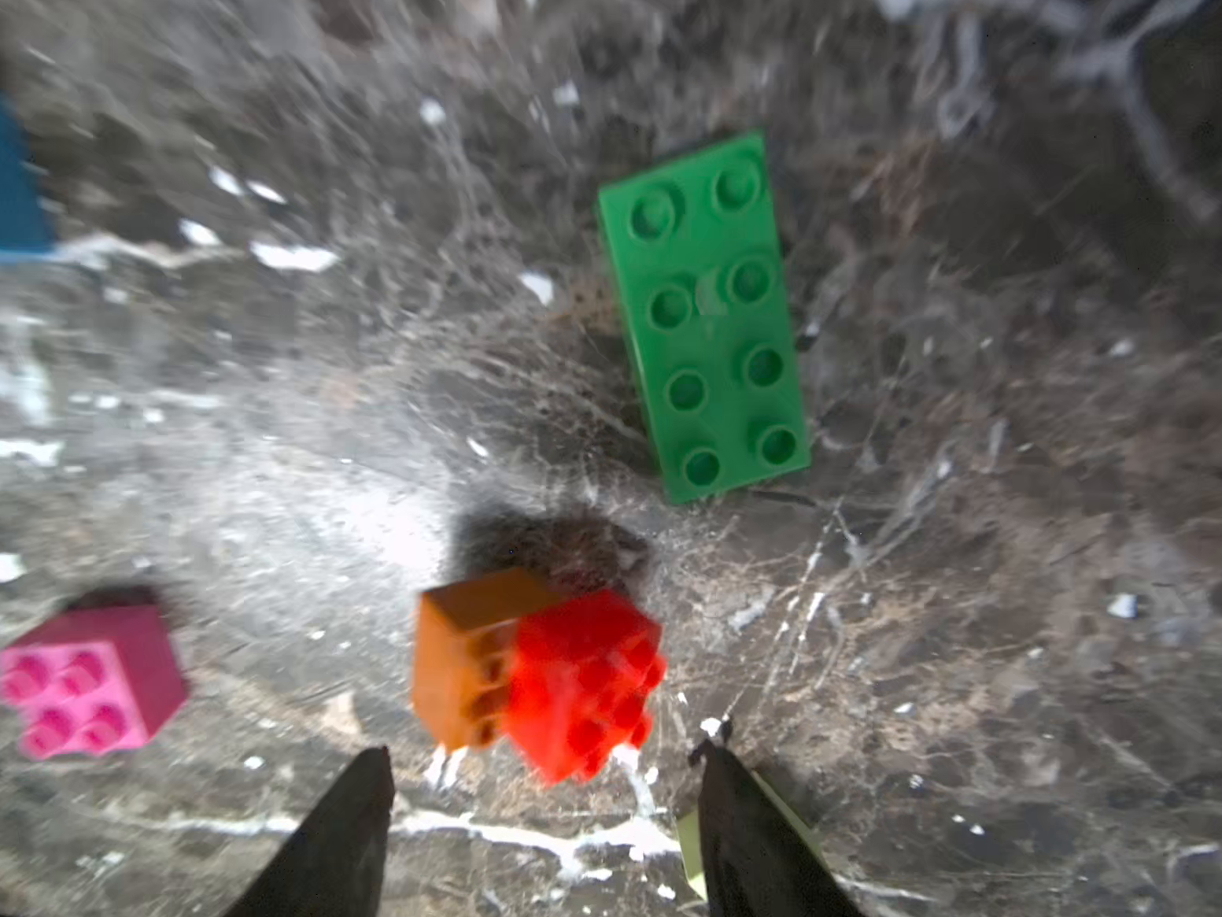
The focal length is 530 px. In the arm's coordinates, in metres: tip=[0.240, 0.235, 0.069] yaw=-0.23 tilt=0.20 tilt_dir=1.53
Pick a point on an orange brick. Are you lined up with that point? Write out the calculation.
Orange brick: at (470, 615)
Spot straight below the gripper: (545, 708)
Error right in the image ≈ -0.018 m
Error up in the image ≈ 0.012 m
Image right, in the arm's axes = (cos(yaw), sin(yaw)) = (cos(-0.23), sin(-0.23)) = (0.974, -0.228)
Image up, in the arm's axes = (-sin(yaw), cos(yaw)) = (0.228, 0.974)
Move = error right × image right + error up × image up = -0.018 × (0.974, -0.228) + 0.012 × (0.228, 0.974) = (-0.015, 0.016) m
Target = tip + move = (0.240, 0.235) + (-0.015, 0.016) = (0.225, 0.251) m
Distance to move = √((-0.015)² + 0.016²) = 0.022 m
Lined up (within 0.02 m)? 0.022 ≥ 0.02, so no
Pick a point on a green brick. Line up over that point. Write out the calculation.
Green brick: at (690, 225)
Spot straight below the gripper: (545, 708)
Error right in the image ≈ 0.027 m
Error up in the image ≈ 0.091 m
Image right, in the arm's axes = (cos(yaw), sin(yaw)) = (cos(-0.23), sin(-0.23)) = (0.974, -0.228)
Image up, in the arm's axes = (-sin(yaw), cos(yaw)) = (0.228, 0.974)
Move = error right × image right + error up × image up = 0.027 × (0.974, -0.228) + 0.091 × (0.228, 0.974) = (0.047, 0.082) m
Target = tip + move = (0.240, 0.235) + (0.047, 0.082) = (0.287, 0.317) m
Distance to move = √(0.047² + 0.082²) = 0.095 m
Already lined up (within 0.02 m)? 0.095 ≥ 0.02, so no
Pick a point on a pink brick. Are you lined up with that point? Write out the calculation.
Pink brick: at (92, 684)
Spot straight below the gripper: (545, 708)
Error right in the image ≈ -0.120 m
Error up in the image ≈ -0.013 m, after correcting for the viewing angle (in raw pixels, the point is above the landing spot)
Image right, in the arm's axes = (cos(yaw), sin(yaw)) = (cos(-0.23), sin(-0.23)) = (0.974, -0.228)
Image up, in the arm's axes = (-sin(yaw), cos(yaw)) = (0.228, 0.974)
Move = error right × image right + error up × image up = -0.120 × (0.974, -0.228) + (-0.013) × (0.228, 0.974) = (-0.120, 0.015) m
Target = tip + move = (0.240, 0.235) + (-0.120, 0.015) = (0.120, 0.250) m
Distance to move = √((-0.120)² + 0.015²) = 0.121 m
Lined up (within 0.02 m)? 0.121 ≥ 0.02, so no
